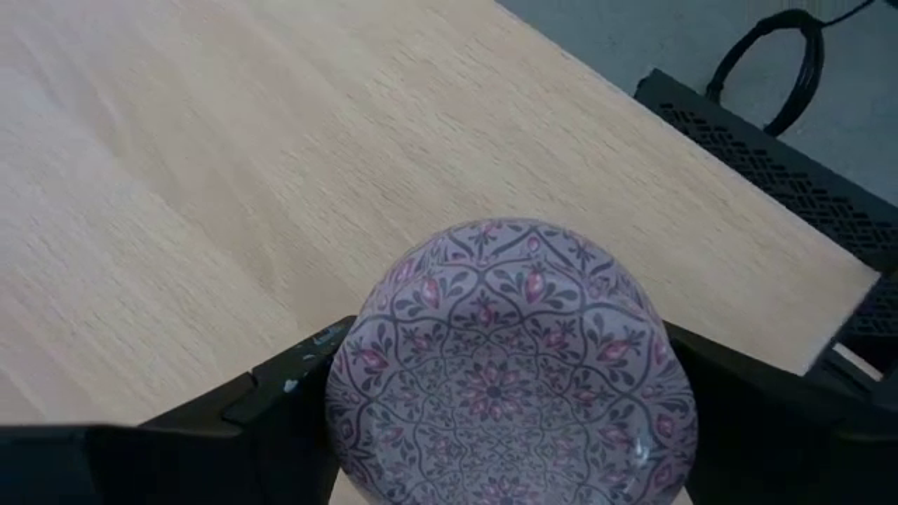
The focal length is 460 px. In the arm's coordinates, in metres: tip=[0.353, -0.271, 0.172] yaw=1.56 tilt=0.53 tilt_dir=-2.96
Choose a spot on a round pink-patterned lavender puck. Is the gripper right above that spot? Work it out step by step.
Round pink-patterned lavender puck: pixel (512, 366)
Spot straight below the gripper: (494, 332)
Error right in the picture: about 0.004 m
Error up in the picture: about -0.005 m
Picture right, in the arm's axes = (cos(yaw), sin(yaw)) = (cos(1.56), sin(1.56)) = (0.011, 1.000)
Picture up, in the arm's axes = (-sin(yaw), cos(yaw)) = (-1.000, 0.011)
Move = error right * picture right + error up * picture up = 0.004 * (0.011, 1.000) + (-0.005) * (-1.000, 0.011) = (0.005, 0.004) m
New position = tip + move = (0.353, -0.271) + (0.005, 0.004) = (0.358, -0.267) m
Length of the move = sqrt(0.005^2 + 0.004^2) = 0.006 m
Lined up (within 0.02 m)? 0.006 < 0.02, so yes
